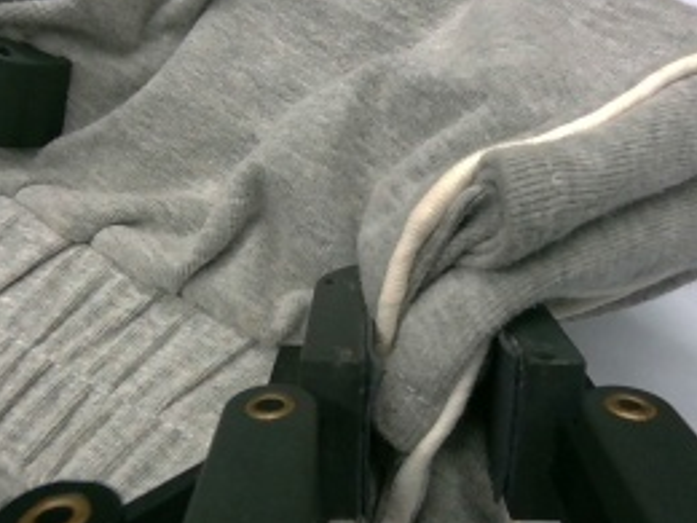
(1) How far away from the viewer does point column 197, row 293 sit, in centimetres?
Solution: Looks like 12.1 cm.
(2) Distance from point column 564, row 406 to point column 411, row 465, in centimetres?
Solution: Approximately 2.3 cm.
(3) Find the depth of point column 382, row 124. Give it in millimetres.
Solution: Its depth is about 100 mm.
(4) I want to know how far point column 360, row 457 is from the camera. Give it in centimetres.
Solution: The depth is 7.4 cm.
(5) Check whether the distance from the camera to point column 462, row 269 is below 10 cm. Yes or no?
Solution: yes
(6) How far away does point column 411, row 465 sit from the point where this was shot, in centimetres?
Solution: Somewhere near 8.0 cm.
